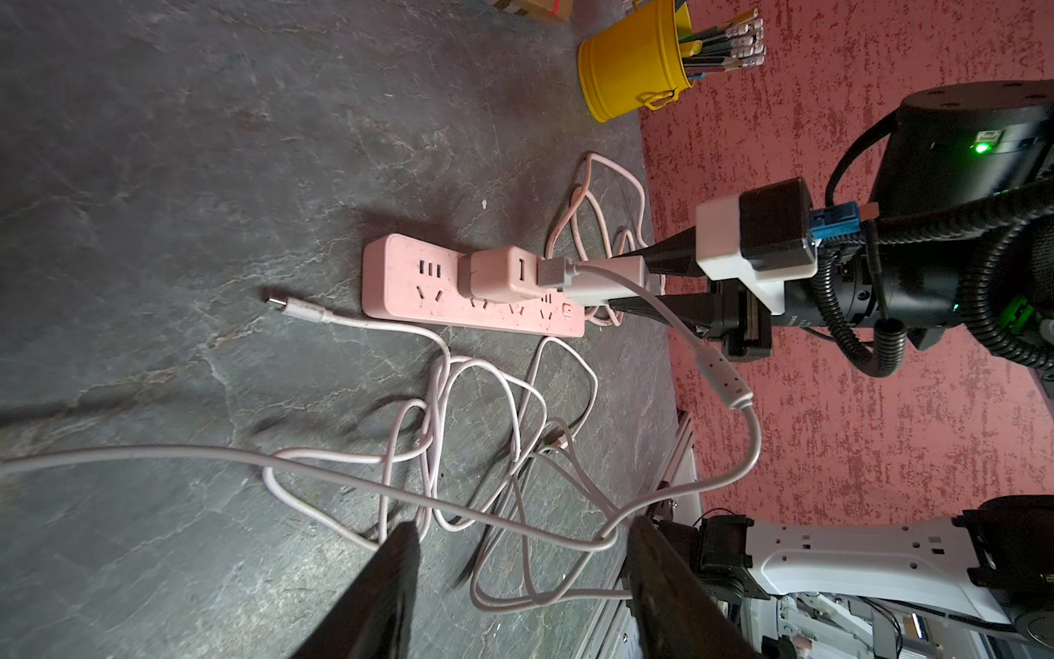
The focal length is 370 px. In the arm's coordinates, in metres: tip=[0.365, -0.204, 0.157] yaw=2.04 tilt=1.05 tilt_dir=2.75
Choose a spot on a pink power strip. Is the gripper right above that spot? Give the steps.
Pink power strip: pixel (411, 271)
Spot straight below the gripper: (305, 467)
Error right in the picture ≈ 0.047 m
Error up in the picture ≈ 0.095 m
Picture right, in the arm's axes = (cos(yaw), sin(yaw)) = (cos(2.04), sin(2.04)) = (-0.452, 0.892)
Picture up, in the arm's axes = (-sin(yaw), cos(yaw)) = (-0.892, -0.452)
Move = error right × picture right + error up × picture up = 0.047 × (-0.452, 0.892) + 0.095 × (-0.892, -0.452) = (-0.106, -0.001) m
Target = tip + move = (0.365, -0.204) + (-0.106, -0.001) = (0.259, -0.205) m
Length of the move = √((-0.106)² + (-0.001)²) = 0.106 m
Lined up (within 0.02 m)? 0.106 ≥ 0.02, so no
